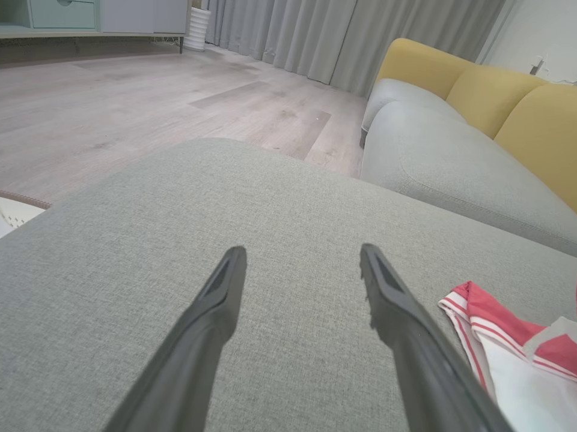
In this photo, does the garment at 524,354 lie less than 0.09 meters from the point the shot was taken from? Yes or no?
No
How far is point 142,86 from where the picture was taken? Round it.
Around 171 centimeters
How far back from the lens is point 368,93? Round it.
Around 353 centimeters
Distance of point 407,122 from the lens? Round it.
Around 108 centimeters
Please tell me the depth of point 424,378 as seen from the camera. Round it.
Around 6 centimeters
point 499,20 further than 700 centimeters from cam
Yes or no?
No
